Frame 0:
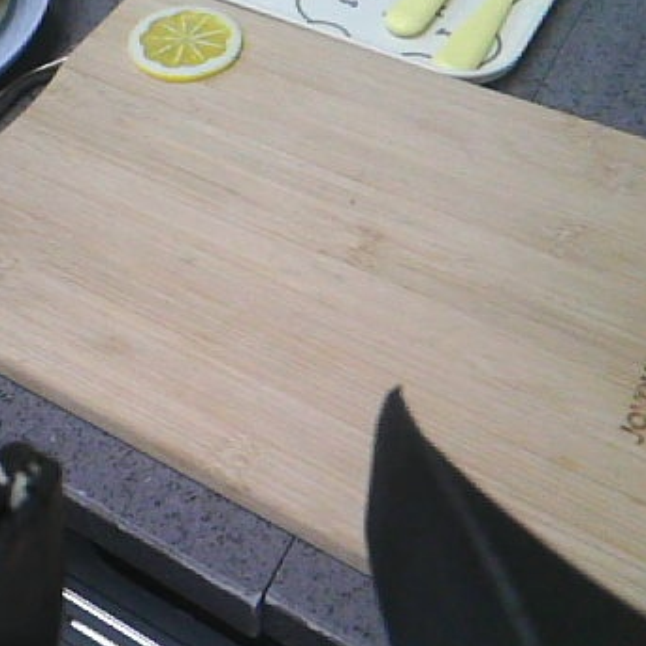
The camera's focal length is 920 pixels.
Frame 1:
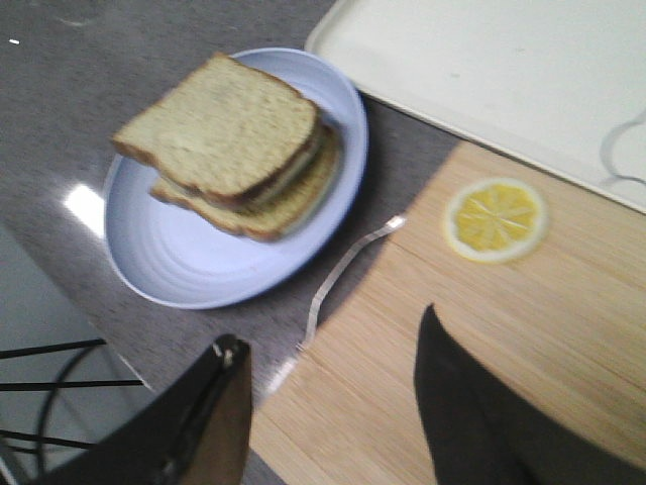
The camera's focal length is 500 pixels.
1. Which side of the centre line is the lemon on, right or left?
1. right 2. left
1
